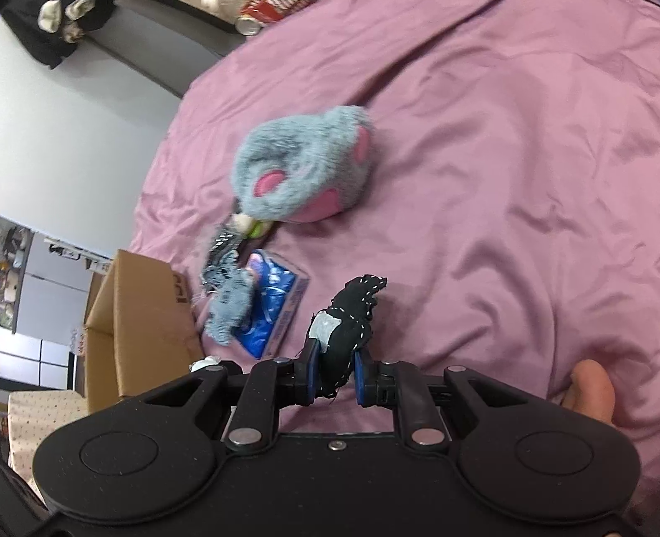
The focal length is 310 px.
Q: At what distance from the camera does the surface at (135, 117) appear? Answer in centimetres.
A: Around 117.4 centimetres.
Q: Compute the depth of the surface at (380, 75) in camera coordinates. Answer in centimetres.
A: Around 22.3 centimetres.
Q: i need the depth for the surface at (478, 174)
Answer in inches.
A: Around 6.3 inches.
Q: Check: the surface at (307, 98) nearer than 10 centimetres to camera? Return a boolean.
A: False
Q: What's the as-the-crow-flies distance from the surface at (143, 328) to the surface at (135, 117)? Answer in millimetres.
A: Around 1458 millimetres.
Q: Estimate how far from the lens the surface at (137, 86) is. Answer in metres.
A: Around 1.133 metres.
